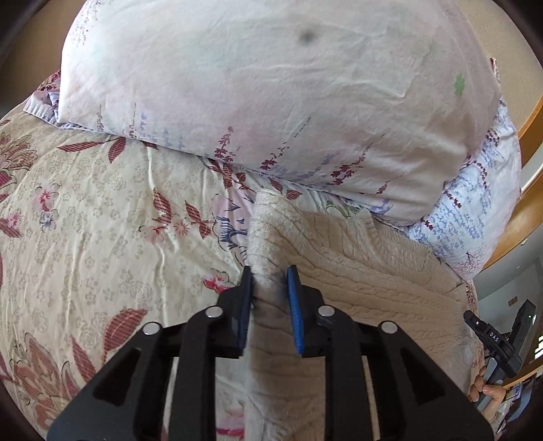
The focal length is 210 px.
Is distance camera to the pink-sprigged pillow @ (272, 95) smaller than 5.8 cm? Answer yes or no. No.
Please tell me the depth of point (441, 216) as seen from the camera. 26.2 cm.
In this image, is the floral bedspread @ (102, 210) over 24 cm away from the camera? Answer yes or no. No.
Does point (274, 332) lie beyond 20 cm of the camera? Answer yes or no. No.
